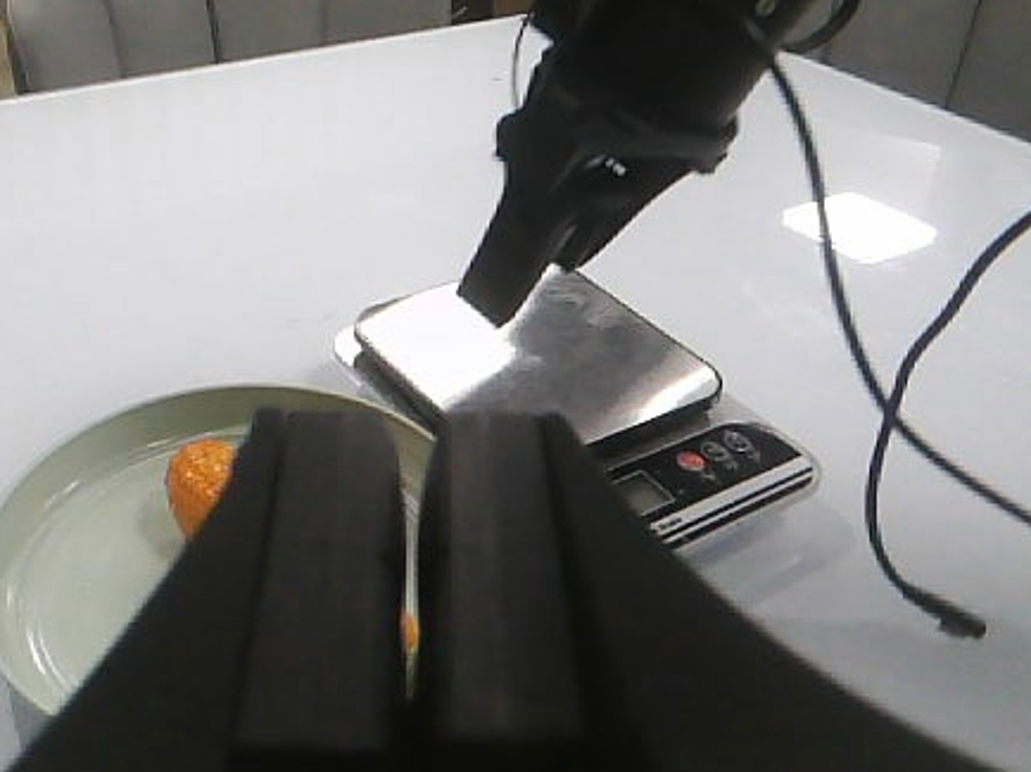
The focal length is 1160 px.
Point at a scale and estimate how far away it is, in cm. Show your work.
Position in the image: (690, 459)
Edges: (404, 300), (797, 496)
Apparent size = sqrt((797 - 404)^2 + (496 - 300)^2) = 439 px
Actual size: about 20.6 cm
Depth = focal length * actual size / apparent size = 1160 * 20.6 / 439 = 54.4 cm
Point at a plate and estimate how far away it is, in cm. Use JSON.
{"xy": [84, 538], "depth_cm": 47.0}
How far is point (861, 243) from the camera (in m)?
0.761
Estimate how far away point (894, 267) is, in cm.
73.3
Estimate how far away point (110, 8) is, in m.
1.224
